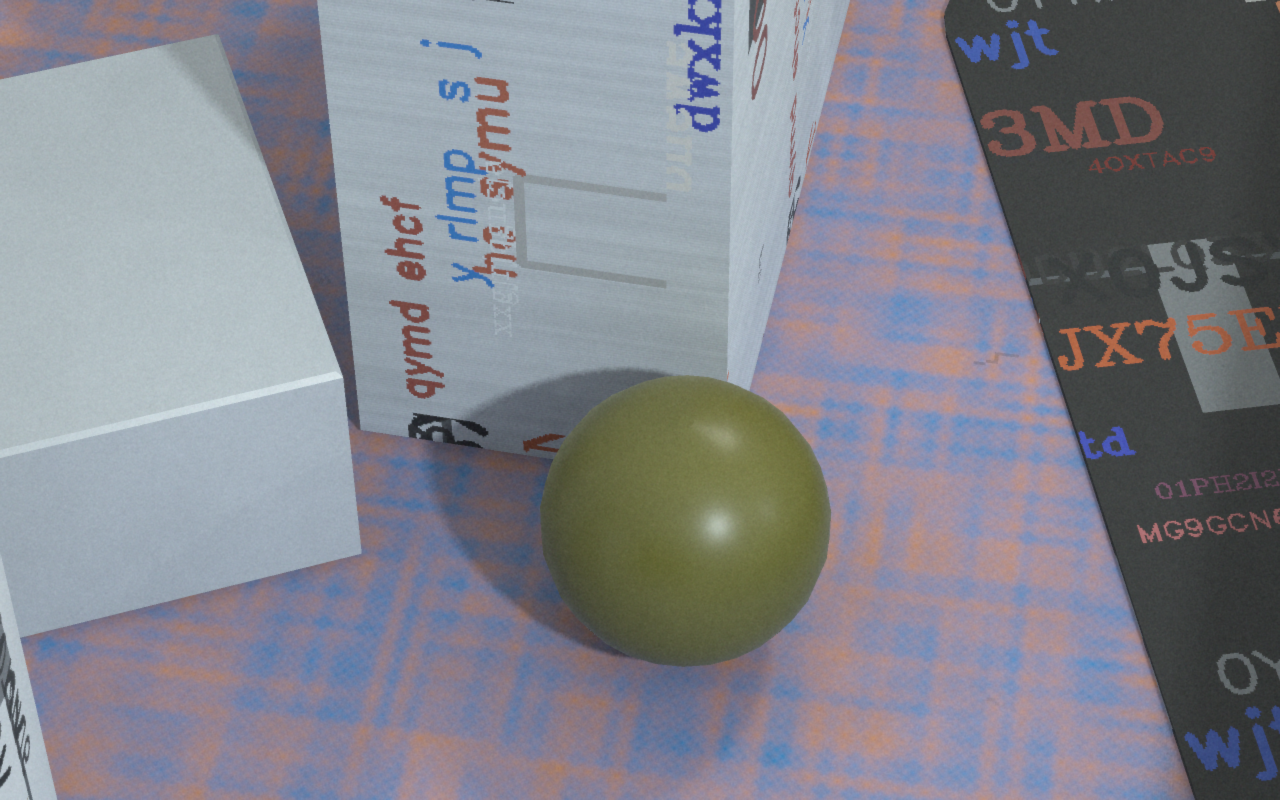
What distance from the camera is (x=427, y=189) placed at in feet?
1.55

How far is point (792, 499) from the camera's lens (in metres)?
0.46

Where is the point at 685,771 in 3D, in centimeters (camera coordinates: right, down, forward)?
(0.7, 5.4, 47.0)

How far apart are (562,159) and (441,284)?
0.04 metres

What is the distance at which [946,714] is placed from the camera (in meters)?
0.48

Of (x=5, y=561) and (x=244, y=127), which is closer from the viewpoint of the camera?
(x=5, y=561)

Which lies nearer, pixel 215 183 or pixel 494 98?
pixel 494 98

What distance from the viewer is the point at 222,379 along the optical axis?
468 mm

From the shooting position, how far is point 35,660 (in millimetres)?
485

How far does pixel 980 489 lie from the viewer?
50.8cm

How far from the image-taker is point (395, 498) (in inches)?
19.96

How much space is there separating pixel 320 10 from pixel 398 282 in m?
0.05

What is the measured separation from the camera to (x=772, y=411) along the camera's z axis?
0.47 m

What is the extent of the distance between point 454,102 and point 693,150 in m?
0.04

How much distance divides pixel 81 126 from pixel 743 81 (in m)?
0.11

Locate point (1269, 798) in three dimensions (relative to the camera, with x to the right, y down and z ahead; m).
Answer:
(0.091, 0.057, 0.465)

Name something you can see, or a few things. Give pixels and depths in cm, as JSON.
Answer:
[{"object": "ball", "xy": [685, 521], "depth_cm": 45.4}]

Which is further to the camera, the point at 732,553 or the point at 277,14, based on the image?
the point at 277,14
